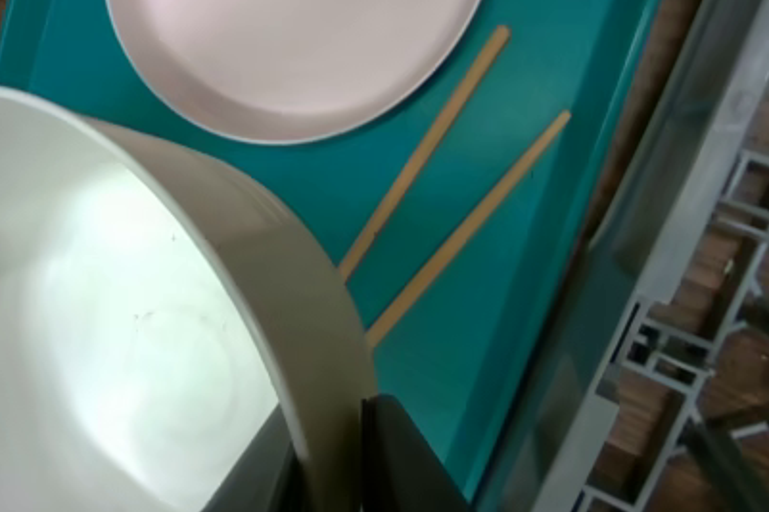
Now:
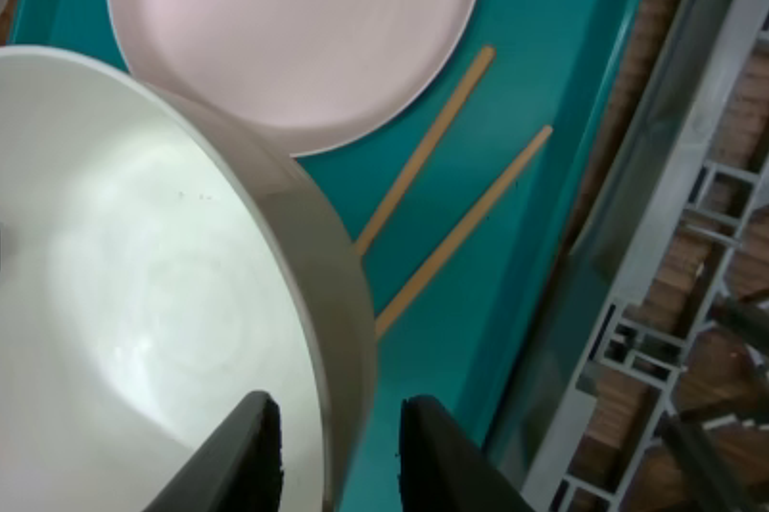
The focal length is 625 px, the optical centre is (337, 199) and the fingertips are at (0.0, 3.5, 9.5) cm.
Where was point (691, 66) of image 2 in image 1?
[725, 45]
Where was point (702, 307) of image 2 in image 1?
[732, 307]
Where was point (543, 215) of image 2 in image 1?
[559, 208]
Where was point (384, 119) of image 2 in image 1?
[391, 103]
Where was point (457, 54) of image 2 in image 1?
[469, 36]
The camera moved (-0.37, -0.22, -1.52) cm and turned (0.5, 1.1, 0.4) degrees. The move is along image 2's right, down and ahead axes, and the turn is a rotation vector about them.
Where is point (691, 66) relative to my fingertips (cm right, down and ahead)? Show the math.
Match in image 1: (725, 45)
Lens distortion: small
With the camera's turn undone = (725, 45) rotated by (-0.5, -1.1, -0.4) degrees = (707, 50)
Shift in x = 707 - 691 = 16 px
Pixels from centre = 707 - 337 = 370 px
Depth = (focal length * move right - pixels from centre * move ahead) / shift = (625 * (-0.37) - 370 * (-1.52)) / 16 = (-231.25 - (-562.4)) / 16 = 331.15 / 16 = 20.7 cm
Right of the camera: about 11.9 cm
Down from the camera: about -4.5 cm
Offset = (right, down, depth) - fingertips = (11.9, -4.5, 20.7) - (0.0, 3.5, 9.5) = (11.9, -8.0, 11.2) cm
Between the fingers? no
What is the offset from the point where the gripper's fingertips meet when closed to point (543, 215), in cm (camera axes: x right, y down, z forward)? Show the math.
Match in image 1: (559, 208)
Lens distortion: small
With the camera's turn undone = (559, 208) rotated by (-0.5, -1.1, -0.4) degrees = (546, 212)
Shift in x = 546 - 543 = 3 px, too small to triangulate
Depth by eye: about 26.6 cm
Right of the camera = (x - centre x) * depth / focal length = (543 - 337) * 26.6 / 625 = 8.8 cm
Down from the camera = (y - centre y) * depth / focal length = (215 - 199) * 26.6 / 625 = 0.7 cm
Offset = (right, down, depth) - fingertips = (8.8, 0.7, 26.6) - (0.0, 3.5, 9.5) = (8.8, -2.8, 17.1) cm
Between the fingers? no
